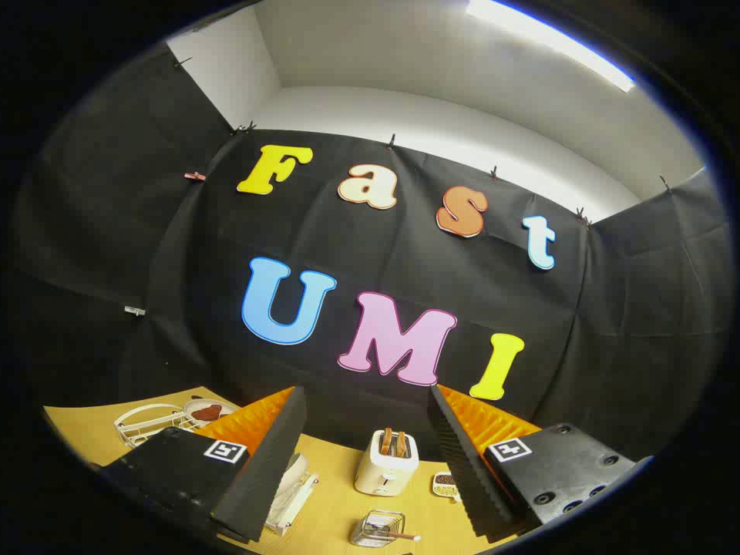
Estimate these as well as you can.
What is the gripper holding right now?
The gripper is not holding anything; its jaws are open and empty.

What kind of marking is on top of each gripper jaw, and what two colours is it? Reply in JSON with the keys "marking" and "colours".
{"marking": "square fiducial tag", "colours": ["black", "white"]}

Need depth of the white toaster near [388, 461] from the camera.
roughly 42.5 centimetres

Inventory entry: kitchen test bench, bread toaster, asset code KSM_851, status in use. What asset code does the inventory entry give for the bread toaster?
The asset code given for the bread toaster is KSM_851.

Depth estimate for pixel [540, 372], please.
roughly 81.4 centimetres

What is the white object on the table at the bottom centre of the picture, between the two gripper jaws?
It is a toaster with slices of bread sticking out of the top.

